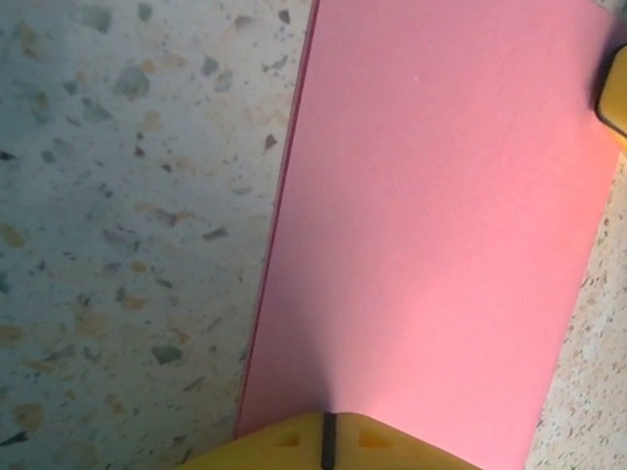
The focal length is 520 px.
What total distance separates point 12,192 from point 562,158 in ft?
0.341

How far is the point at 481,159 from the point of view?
9.6 cm

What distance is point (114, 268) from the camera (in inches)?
2.45

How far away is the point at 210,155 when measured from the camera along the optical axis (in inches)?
2.55

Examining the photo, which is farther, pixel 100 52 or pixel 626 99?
pixel 626 99

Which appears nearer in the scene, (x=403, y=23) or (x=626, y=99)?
(x=403, y=23)

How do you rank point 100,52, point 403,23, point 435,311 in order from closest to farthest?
point 100,52
point 403,23
point 435,311

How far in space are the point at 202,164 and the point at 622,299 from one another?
14.5cm

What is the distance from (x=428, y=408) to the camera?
0.111 metres

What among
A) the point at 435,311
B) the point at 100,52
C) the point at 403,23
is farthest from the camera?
the point at 435,311

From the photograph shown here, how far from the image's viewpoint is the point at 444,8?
0.079m

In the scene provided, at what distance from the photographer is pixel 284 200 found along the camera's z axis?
73 millimetres

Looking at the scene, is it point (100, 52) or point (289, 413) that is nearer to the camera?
point (100, 52)

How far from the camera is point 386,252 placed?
0.088m

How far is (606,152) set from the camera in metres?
0.122

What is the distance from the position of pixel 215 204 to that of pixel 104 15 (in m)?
0.025

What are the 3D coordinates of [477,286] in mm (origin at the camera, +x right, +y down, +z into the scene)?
(35, 11, 108)

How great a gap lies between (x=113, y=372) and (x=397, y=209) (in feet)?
0.164

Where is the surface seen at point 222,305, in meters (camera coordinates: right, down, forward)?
(-0.013, 0.010, 0.072)

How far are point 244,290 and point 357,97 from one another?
0.032 meters

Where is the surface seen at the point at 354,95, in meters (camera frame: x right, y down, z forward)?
(0.006, -0.020, 0.075)

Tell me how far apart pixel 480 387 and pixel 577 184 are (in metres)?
0.053

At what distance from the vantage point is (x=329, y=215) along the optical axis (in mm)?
79
